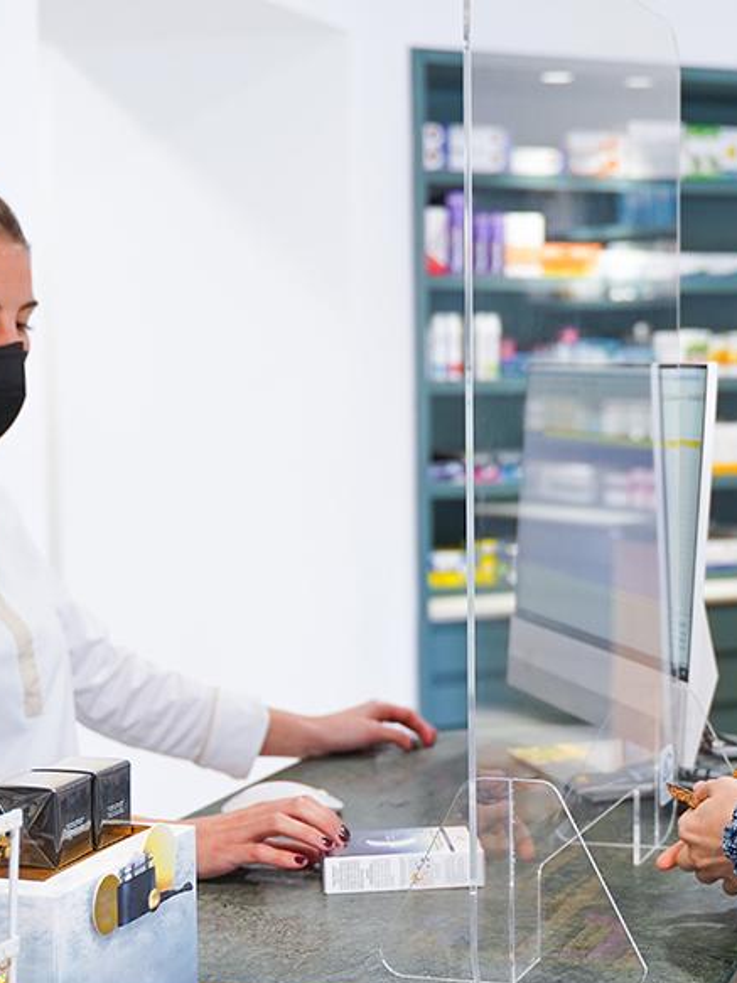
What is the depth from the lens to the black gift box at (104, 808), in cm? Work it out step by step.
Edges: (79, 756), (128, 827)
True size across the view ≈ 8.1 cm
Size in pixels = √((128 - 79)² + (827 - 756)²) = 86 px
Focal length ≈ 1780 px
Distance = focal length · true size / size in pixels = 1780 · 8.1 / 86 = 167.7 cm
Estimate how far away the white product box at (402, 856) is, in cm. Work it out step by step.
Edges: (321, 864), (482, 857)
True size across the view ≈ 19.3 cm
Size in pixels = √((482 - 321)² + (864 - 857)²) = 161 px
Distance = focal length · true size / size in pixels = 1780 · 19.3 / 161 = 213.4 cm
